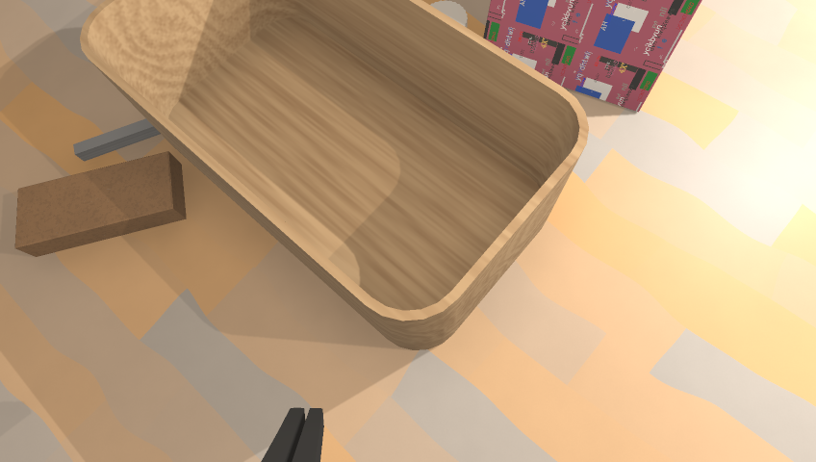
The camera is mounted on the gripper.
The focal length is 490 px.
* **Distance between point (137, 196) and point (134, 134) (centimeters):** 6.3
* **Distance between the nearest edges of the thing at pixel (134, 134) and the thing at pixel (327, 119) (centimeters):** 0.4
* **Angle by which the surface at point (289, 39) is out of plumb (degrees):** 90
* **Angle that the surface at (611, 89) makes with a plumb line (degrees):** 15
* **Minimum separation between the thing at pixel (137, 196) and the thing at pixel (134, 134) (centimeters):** 2.4
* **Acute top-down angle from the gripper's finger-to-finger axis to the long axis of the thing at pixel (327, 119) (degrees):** 41
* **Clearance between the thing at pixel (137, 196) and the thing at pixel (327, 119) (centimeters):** 0.5
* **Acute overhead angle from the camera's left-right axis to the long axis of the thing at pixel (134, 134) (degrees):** 22
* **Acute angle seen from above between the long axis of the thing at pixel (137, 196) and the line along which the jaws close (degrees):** 15
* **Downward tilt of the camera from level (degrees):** 68
